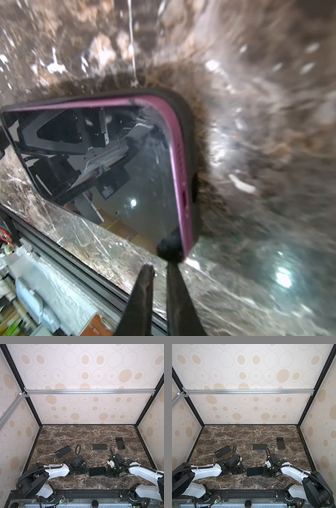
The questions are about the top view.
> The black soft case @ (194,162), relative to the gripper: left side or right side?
right
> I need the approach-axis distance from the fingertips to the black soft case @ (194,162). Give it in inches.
about 0.3 inches
